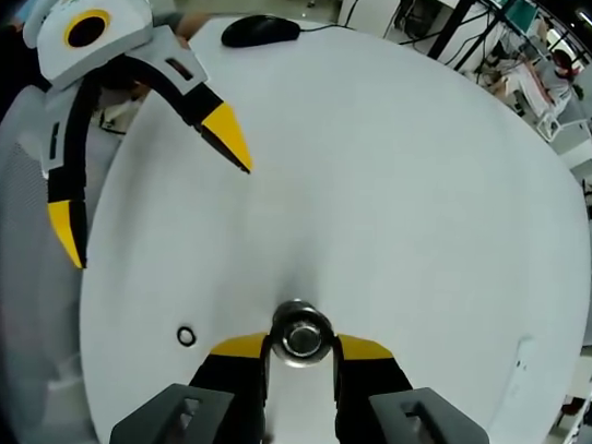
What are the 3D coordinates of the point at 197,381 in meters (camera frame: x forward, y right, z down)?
(0.059, -0.033, 0.053)

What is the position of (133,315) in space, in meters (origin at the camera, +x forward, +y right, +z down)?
(0.165, -0.152, 0.086)

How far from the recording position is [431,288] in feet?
0.621

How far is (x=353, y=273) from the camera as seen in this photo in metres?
0.188

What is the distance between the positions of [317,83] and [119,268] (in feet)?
0.953

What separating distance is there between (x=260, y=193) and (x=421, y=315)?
18.7 cm

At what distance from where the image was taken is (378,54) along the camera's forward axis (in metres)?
0.264

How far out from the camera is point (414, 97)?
0.805ft

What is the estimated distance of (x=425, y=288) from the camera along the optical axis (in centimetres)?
18.9

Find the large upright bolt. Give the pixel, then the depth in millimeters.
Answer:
(302, 334), 120 millimeters

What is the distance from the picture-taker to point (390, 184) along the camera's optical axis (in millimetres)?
210

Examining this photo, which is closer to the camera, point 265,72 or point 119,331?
point 119,331

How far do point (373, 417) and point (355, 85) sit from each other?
0.298 metres

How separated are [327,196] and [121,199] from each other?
8.16 inches

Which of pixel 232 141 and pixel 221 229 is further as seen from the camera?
pixel 221 229

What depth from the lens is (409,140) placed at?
0.226m

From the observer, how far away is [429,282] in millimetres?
191

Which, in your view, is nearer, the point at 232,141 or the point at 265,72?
the point at 232,141
